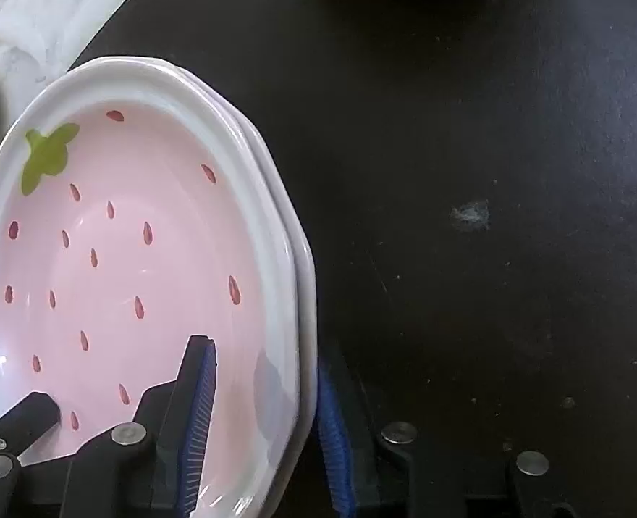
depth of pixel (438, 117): 5 in.
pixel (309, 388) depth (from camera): 4 in.
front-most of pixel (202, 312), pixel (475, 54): Pixel (475, 54).
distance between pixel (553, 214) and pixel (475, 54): 2 in.
